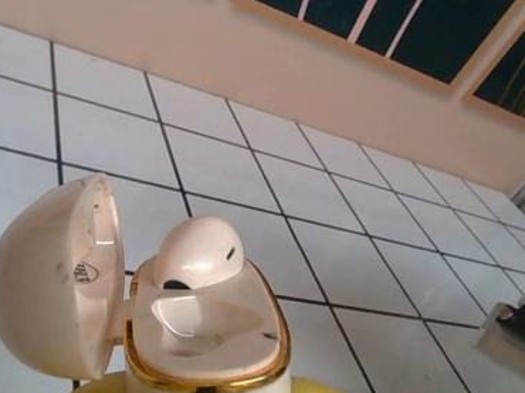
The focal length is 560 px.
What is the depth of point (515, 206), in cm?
82.5
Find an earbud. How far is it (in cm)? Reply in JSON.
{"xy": [200, 254], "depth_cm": 9.0}
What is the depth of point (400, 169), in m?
0.721
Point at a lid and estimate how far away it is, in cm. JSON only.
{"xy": [56, 274], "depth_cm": 6.5}
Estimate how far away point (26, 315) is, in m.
0.066
